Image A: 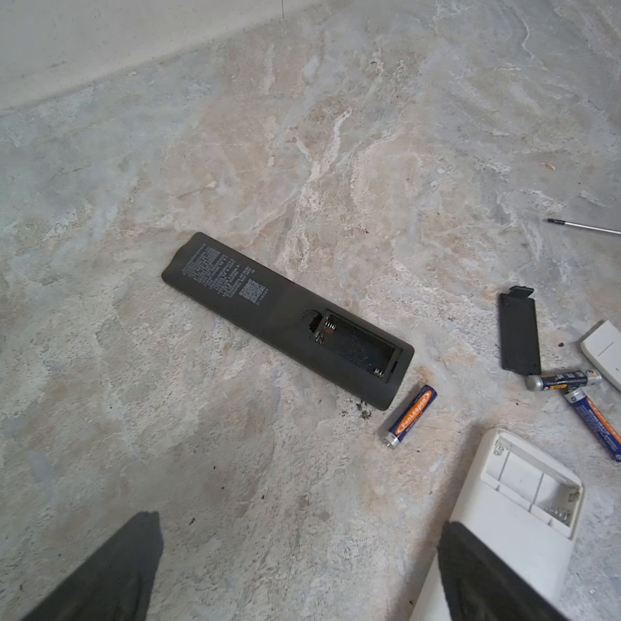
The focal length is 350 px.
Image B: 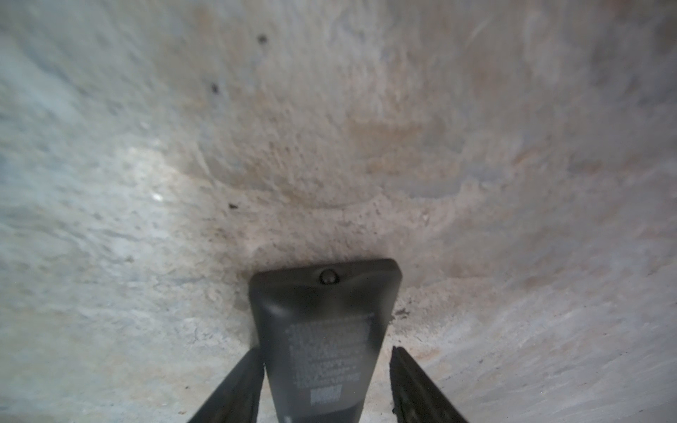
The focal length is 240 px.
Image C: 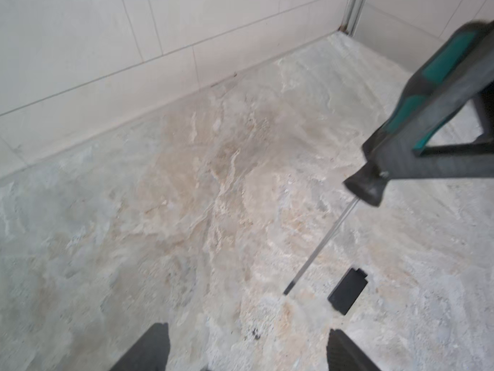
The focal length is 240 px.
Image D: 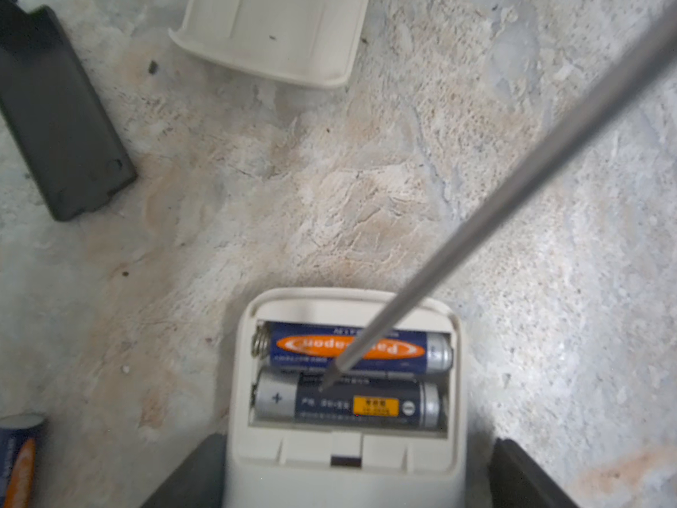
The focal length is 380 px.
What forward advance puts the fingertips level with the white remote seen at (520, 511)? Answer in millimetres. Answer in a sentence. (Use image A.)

Depth-wise, along the approach, the white remote seen at (520, 511) lies in front of the fingers by 59 mm.

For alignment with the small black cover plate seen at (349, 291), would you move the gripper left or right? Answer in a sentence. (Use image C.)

To bring the tool in line with the small black cover plate seen at (349, 291), nudge it right.

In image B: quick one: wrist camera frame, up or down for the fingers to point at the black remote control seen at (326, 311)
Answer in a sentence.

In the camera picture, the vertical way to aim at the black remote control seen at (326, 311) is up.

